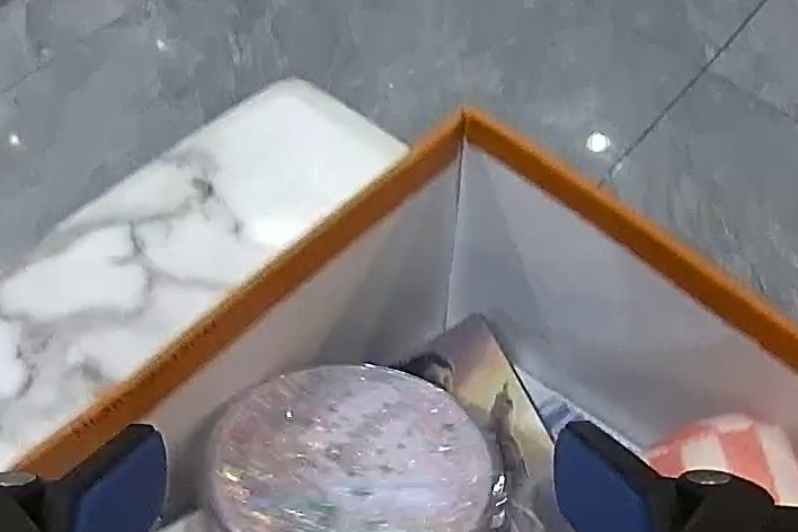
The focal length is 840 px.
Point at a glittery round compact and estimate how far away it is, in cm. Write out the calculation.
Pixel: (357, 496)
Edge pixels: (207, 486), (503, 498)
Span in pixels = √((503 - 207)² + (498 - 486)²) = 296 px
True span ≈ 6.5 cm
Depth = focal length · true span / span in pixels = 840 · 6.5 / 296 = 18.4 cm
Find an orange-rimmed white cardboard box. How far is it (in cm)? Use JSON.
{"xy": [595, 296], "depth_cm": 21.8}
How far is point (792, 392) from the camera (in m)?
0.179
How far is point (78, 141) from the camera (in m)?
0.946
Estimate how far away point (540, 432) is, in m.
0.202
